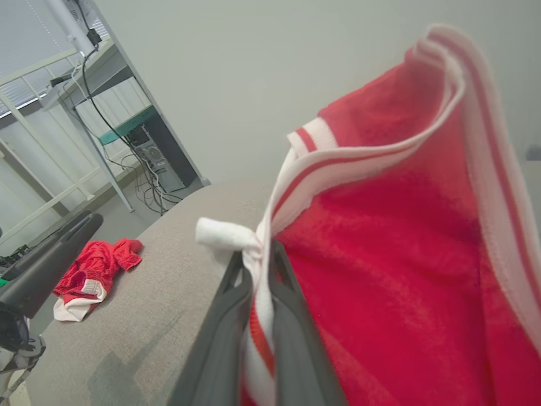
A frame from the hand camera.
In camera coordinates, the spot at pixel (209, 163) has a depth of 1.02 meters.
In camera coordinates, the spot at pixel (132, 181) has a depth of 2.62 meters.
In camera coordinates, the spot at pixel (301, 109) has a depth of 0.70 meters.
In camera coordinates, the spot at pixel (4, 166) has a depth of 2.16 meters.
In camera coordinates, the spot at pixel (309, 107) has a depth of 0.69 meters.
